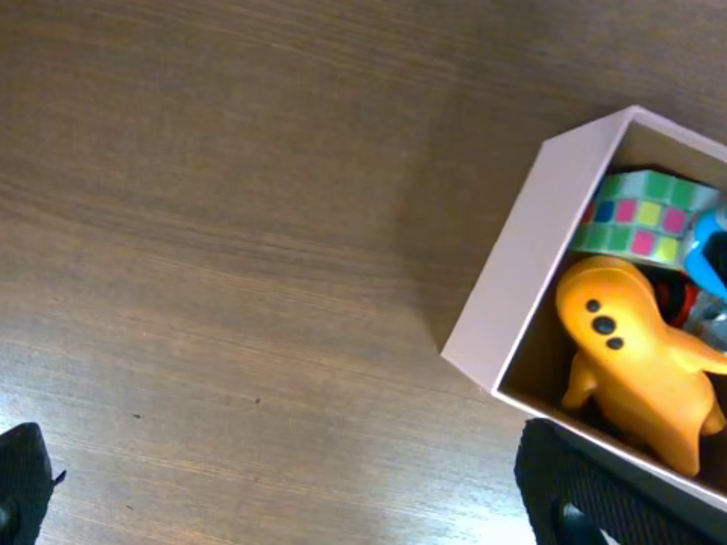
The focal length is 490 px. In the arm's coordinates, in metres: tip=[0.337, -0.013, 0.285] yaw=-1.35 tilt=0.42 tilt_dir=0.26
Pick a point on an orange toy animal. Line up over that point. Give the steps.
Orange toy animal: pixel (636, 356)
Where the gripper would land: (295, 303)
Gap right in the picture ≈ 0.227 m
Gap up in the picture ≈ -0.025 m
Picture right, in the arm's axes = (cos(yaw), sin(yaw)) = (cos(-1.35), sin(-1.35)) = (0.219, -0.976)
Picture up, in the arm's axes = (-sin(yaw), cos(yaw)) = (0.976, 0.219)
Move = gap right * picture right + gap up * picture up = 0.227 * (0.219, -0.976) + (-0.025) * (0.976, 0.219) = (0.025, -0.227) m
Target = tip + move = (0.337, -0.013) + (0.025, -0.227) = (0.362, -0.240) m
Length of the move = sqrt(0.025^2 + (-0.227)^2) = 0.228 m
Already lined up (within 0.02 m)? 0.228 >= 0.02, so no
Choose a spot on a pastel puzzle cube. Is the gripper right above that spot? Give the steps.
Pastel puzzle cube: pixel (644, 215)
Where the gripper would land: (295, 303)
Gap right in the picture ≈ 0.233 m
Gap up in the picture ≈ 0.068 m
Picture right, in the arm's axes = (cos(yaw), sin(yaw)) = (cos(-1.35), sin(-1.35)) = (0.219, -0.976)
Picture up, in the arm's axes = (-sin(yaw), cos(yaw)) = (0.976, 0.219)
Move = gap right * picture right + gap up * picture up = 0.233 * (0.219, -0.976) + 0.068 * (0.976, 0.219) = (0.117, -0.213) m
Target = tip + move = (0.337, -0.013) + (0.117, -0.213) = (0.454, -0.226) m
Length of the move = sqrt(0.117^2 + (-0.213)^2) = 0.243 m
Lined up (within 0.02 m)? 0.243 >= 0.02, so no
